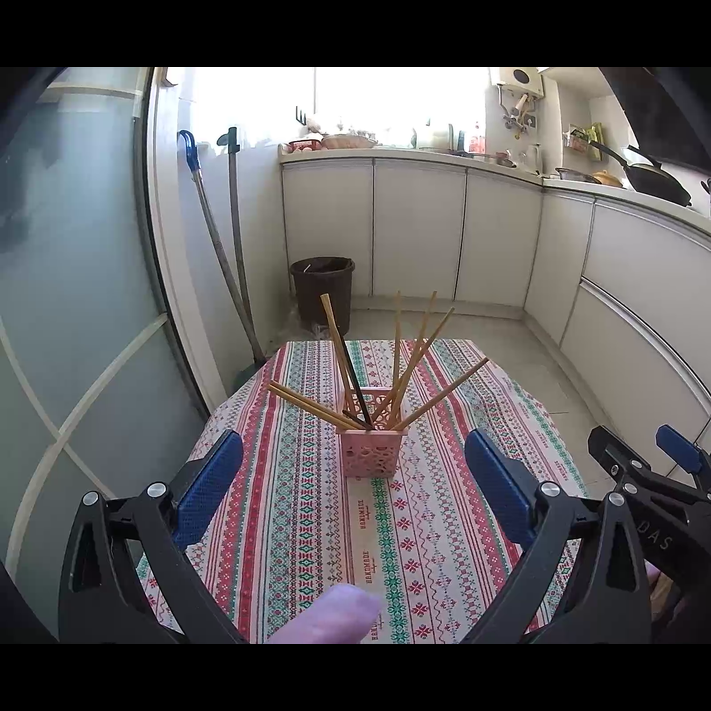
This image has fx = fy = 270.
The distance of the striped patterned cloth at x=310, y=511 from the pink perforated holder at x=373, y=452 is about 10.9 cm.
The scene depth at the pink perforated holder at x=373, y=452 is 30.9 cm.
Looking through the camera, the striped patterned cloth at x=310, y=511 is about 29.8 cm away.
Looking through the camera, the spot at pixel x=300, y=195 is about 103.7 cm away.
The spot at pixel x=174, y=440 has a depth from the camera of 37.7 cm.
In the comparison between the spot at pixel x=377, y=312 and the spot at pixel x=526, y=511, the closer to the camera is the spot at pixel x=526, y=511.
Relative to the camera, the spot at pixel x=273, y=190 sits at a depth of 94.9 cm.
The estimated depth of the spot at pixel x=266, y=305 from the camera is 100.8 cm.
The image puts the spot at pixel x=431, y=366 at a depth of 53.4 cm.
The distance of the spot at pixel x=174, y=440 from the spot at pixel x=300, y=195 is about 107.7 cm.
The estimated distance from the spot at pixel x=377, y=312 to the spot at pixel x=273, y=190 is 75.4 cm.
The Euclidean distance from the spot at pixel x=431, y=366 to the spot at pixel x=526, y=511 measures 48.7 cm.
